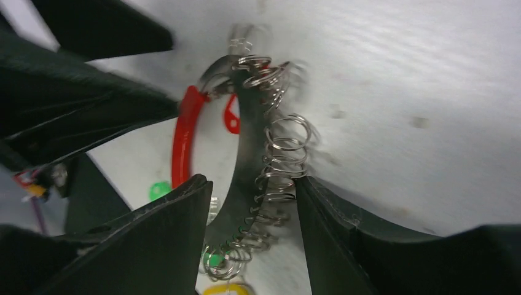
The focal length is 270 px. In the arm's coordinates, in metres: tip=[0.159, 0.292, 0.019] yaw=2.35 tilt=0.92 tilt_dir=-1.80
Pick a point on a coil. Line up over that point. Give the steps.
Coil: pixel (282, 147)
Where the gripper would land: (261, 176)
Error right in the picture ≈ 0.010 m
Error up in the picture ≈ 0.018 m
Picture right, in the arm's axes = (cos(yaw), sin(yaw)) = (cos(2.35), sin(2.35)) = (-0.703, 0.711)
Picture up, in the arm's axes = (-sin(yaw), cos(yaw)) = (-0.711, -0.703)
Move = error right × picture right + error up × picture up = 0.010 × (-0.703, 0.711) + 0.018 × (-0.711, -0.703) = (-0.020, -0.006) m
New position = tip + move = (0.159, 0.292) + (-0.020, -0.006) = (0.139, 0.286) m
Distance to move = √((-0.020)² + (-0.006)²) = 0.021 m
Lined up before the move (within 0.02 m)? 0.021 ≥ 0.02, so no
